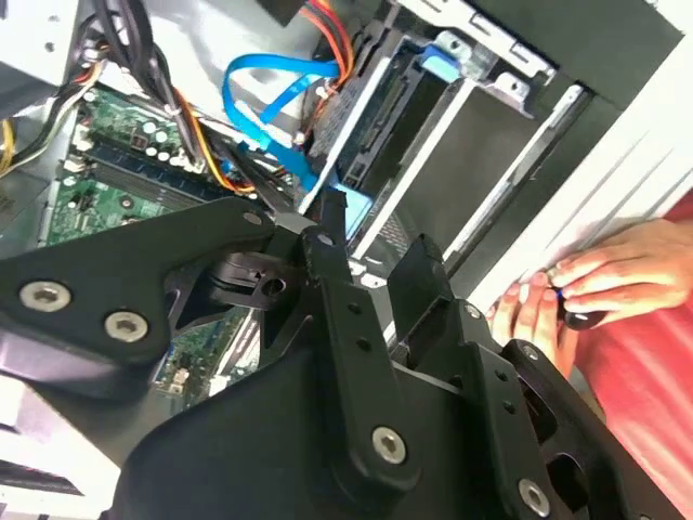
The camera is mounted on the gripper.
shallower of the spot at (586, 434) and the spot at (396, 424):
The spot at (396, 424).
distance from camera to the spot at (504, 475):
3 in.
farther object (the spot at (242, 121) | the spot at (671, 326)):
The spot at (671, 326).
